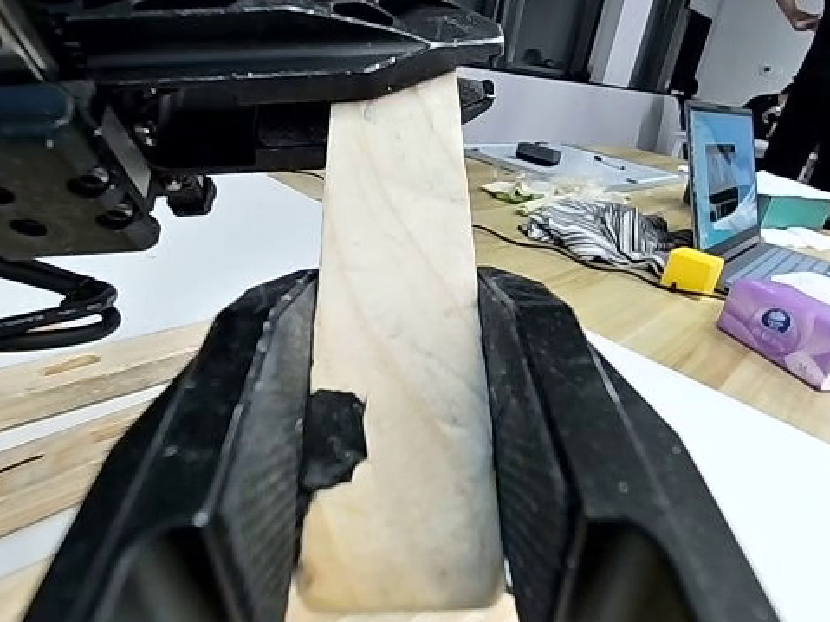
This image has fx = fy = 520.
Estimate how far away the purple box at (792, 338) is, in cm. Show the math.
Real size ≈ 7.1 cm
Edges: (780, 366), (811, 298)
Apparent size = √((811 - 780)² + (366 - 298)²) = 75 px
Depth = focal length × real size / apparent size = 520 × 7.1 / 75 = 49.2 cm
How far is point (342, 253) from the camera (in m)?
0.10
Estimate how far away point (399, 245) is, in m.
0.10
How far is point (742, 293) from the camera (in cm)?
55.4
